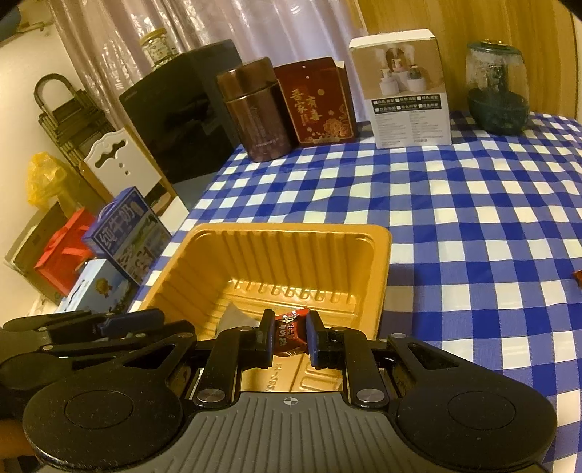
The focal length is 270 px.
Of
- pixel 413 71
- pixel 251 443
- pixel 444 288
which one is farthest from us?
pixel 413 71

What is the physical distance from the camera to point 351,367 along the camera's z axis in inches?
2.77

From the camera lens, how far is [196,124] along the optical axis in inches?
27.18

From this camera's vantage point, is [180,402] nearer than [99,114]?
Yes

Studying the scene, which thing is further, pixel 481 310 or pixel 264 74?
pixel 264 74

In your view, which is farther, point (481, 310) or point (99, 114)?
point (99, 114)

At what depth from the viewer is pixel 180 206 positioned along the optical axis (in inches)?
47.37

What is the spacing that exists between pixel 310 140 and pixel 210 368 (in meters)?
0.487

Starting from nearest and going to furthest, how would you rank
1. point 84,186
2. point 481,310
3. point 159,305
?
1. point 481,310
2. point 159,305
3. point 84,186

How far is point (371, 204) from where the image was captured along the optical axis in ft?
1.100

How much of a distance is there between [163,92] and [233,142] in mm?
266

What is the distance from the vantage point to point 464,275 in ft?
0.726

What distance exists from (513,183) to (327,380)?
34.2 cm

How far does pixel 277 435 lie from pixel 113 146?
1.461 meters

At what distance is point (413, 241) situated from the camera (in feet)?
0.896

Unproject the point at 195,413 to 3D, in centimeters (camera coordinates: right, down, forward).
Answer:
(-2.1, 3.6, 5.0)

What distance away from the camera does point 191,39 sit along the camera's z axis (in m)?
1.067

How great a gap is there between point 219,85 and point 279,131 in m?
0.150

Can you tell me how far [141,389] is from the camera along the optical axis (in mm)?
53

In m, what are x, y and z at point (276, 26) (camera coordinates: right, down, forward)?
(-0.064, -1.122, 1.006)

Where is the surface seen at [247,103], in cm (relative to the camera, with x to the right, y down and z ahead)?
(-7.8, -27.1, 44.1)

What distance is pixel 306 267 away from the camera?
0.261 metres

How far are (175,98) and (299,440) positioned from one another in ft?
2.684
